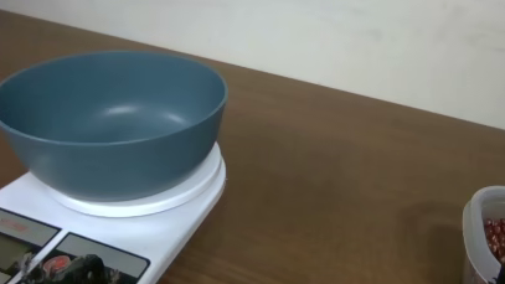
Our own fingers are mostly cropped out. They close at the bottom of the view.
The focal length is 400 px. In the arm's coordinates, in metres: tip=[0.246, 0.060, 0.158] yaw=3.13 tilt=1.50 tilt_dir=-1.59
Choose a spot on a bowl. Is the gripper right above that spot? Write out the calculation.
Bowl: pixel (107, 115)
Spot straight below the gripper: below the picture
Offset right in the picture ≈ -0.175 m
Offset up in the picture ≈ 0.273 m
Picture right, in the arm's axes = (cos(yaw), sin(yaw)) = (cos(3.13), sin(3.13)) = (-1.000, 0.012)
Picture up, in the arm's axes = (-sin(yaw), cos(yaw)) = (-0.012, -1.000)
Move = offset right × picture right + offset up × picture up = -0.175 × (-1.000, 0.012) + 0.273 × (-0.012, -1.000) = (0.172, -0.275) m
New position = tip + move = (0.246, 0.060) + (0.172, -0.275) = (0.418, -0.215) m
Distance to move = √(0.172² + (-0.275)²) = 0.324 m
Lined up (within 0.02 m)? 0.324 ≥ 0.02, so no
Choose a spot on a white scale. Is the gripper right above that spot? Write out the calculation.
White scale: pixel (27, 218)
Spot straight below the gripper: below the picture
Offset right in the picture ≈ -0.188 m
Offset up in the picture ≈ 0.159 m
Picture right, in the arm's axes = (cos(yaw), sin(yaw)) = (cos(3.13), sin(3.13)) = (-1.000, 0.012)
Picture up, in the arm's axes = (-sin(yaw), cos(yaw)) = (-0.012, -1.000)
Move = offset right × picture right + offset up × picture up = -0.188 × (-1.000, 0.012) + 0.159 × (-0.012, -1.000) = (0.186, -0.161) m
New position = tip + move = (0.246, 0.060) + (0.186, -0.161) = (0.432, -0.101) m
Distance to move = √(0.186² + (-0.161)²) = 0.246 m
Lined up (within 0.02 m)? 0.246 ≥ 0.02, so no
